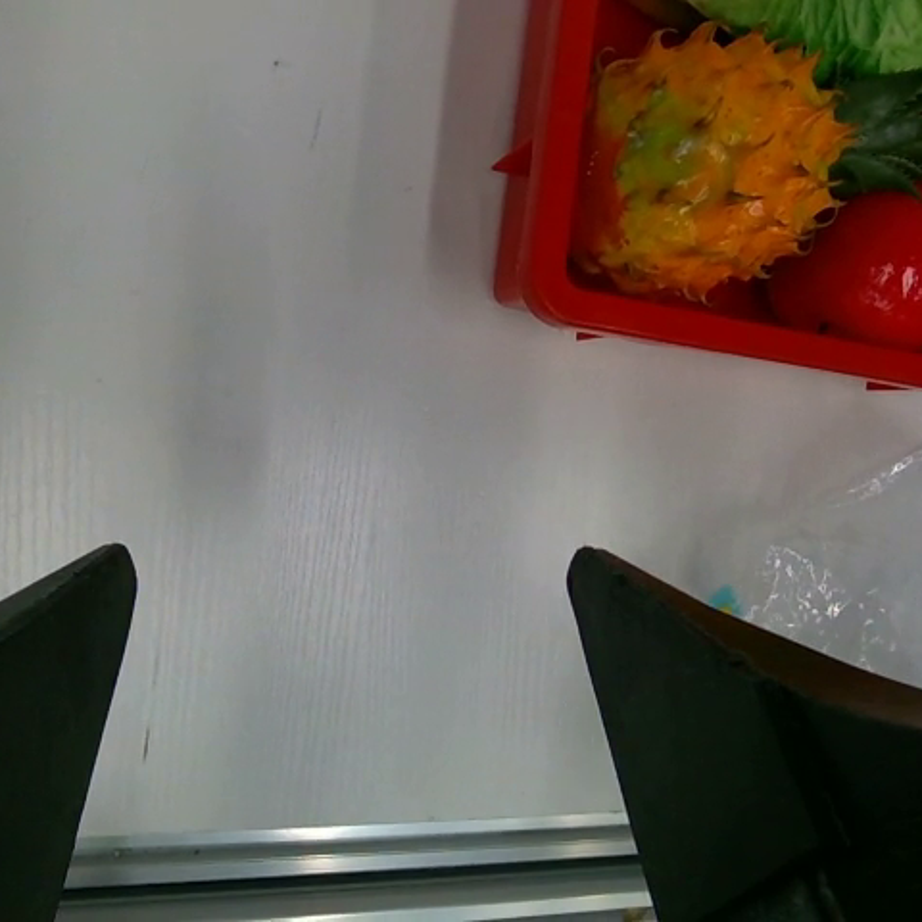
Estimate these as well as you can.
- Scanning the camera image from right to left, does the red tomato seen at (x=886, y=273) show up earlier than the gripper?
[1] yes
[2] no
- [1] yes
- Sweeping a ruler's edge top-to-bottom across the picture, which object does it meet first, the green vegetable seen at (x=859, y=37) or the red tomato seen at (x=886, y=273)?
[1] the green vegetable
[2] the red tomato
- [1] the green vegetable
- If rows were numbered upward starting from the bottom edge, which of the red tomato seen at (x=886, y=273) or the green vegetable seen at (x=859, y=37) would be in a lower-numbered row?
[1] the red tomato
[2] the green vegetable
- [1] the red tomato
